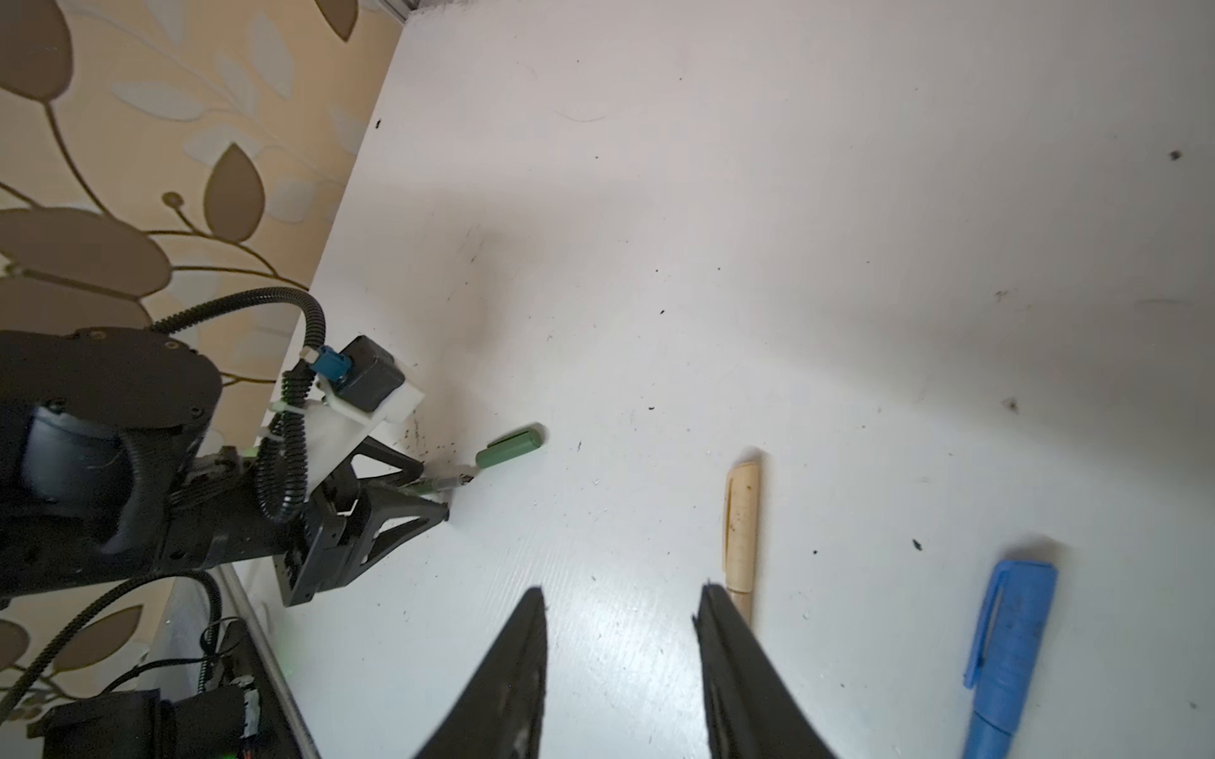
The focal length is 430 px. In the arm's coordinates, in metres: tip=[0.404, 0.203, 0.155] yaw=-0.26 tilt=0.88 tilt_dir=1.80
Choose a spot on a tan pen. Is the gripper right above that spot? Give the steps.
Tan pen: pixel (742, 519)
Spot straight below the gripper: (757, 548)
Offset right in the image ≈ -0.005 m
Offset up in the image ≈ 0.013 m
Image right, in the arm's axes = (cos(yaw), sin(yaw)) = (cos(-0.26), sin(-0.26)) = (0.966, -0.257)
Image up, in the arm's axes = (-sin(yaw), cos(yaw)) = (0.257, 0.966)
Move = offset right * image right + offset up * image up = -0.005 * (0.966, -0.257) + 0.013 * (0.257, 0.966) = (-0.001, 0.014) m
New position = tip + move = (0.404, 0.203) + (-0.001, 0.014) = (0.403, 0.217) m
Length of the move = sqrt((-0.001)^2 + 0.014^2) = 0.014 m
Lined up (within 0.02 m)? 0.014 < 0.02, so yes
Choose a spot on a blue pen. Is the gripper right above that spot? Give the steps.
Blue pen: pixel (1010, 650)
Spot straight below the gripper: (757, 548)
Offset right in the image ≈ 0.089 m
Offset up in the image ≈ -0.029 m
Image right, in the arm's axes = (cos(yaw), sin(yaw)) = (cos(-0.26), sin(-0.26)) = (0.966, -0.257)
Image up, in the arm's axes = (-sin(yaw), cos(yaw)) = (0.257, 0.966)
Move = offset right * image right + offset up * image up = 0.089 * (0.966, -0.257) + (-0.029) * (0.257, 0.966) = (0.079, -0.051) m
New position = tip + move = (0.404, 0.203) + (0.079, -0.051) = (0.483, 0.152) m
Length of the move = sqrt(0.079^2 + (-0.051)^2) = 0.094 m
Lined up (within 0.02 m)? 0.094 >= 0.02, so no
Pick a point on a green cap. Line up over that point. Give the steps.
Green cap: pixel (511, 444)
Spot straight below the gripper: (757, 548)
Offset right in the image ≈ -0.166 m
Offset up in the image ≈ 0.058 m
Image right, in the arm's axes = (cos(yaw), sin(yaw)) = (cos(-0.26), sin(-0.26)) = (0.966, -0.257)
Image up, in the arm's axes = (-sin(yaw), cos(yaw)) = (0.257, 0.966)
Move = offset right * image right + offset up * image up = -0.166 * (0.966, -0.257) + 0.058 * (0.257, 0.966) = (-0.145, 0.099) m
New position = tip + move = (0.404, 0.203) + (-0.145, 0.099) = (0.259, 0.302) m
Length of the move = sqrt((-0.145)^2 + 0.099^2) = 0.176 m
Lined up already (within 0.02 m)? 0.176 >= 0.02, so no
